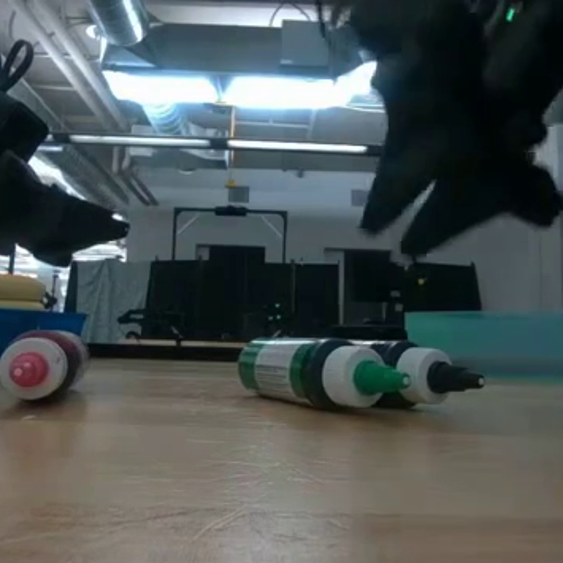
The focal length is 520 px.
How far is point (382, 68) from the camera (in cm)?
32.4
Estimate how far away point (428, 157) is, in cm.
26.0
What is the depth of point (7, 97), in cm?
37.1
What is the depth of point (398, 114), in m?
0.28
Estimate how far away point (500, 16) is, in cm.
27.6
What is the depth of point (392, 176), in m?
0.28
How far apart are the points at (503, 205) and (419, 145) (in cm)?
7.1
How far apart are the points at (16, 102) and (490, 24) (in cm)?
31.5
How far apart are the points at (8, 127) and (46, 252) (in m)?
0.09
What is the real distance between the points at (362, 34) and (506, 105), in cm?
8.6
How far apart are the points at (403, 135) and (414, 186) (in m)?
0.03
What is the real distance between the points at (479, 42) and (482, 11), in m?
0.08
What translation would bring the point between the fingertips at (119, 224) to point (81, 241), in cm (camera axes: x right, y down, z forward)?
-3.3, 1.1, 1.5
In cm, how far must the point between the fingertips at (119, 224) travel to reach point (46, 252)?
6.7
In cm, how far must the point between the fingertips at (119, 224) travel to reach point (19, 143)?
10.6
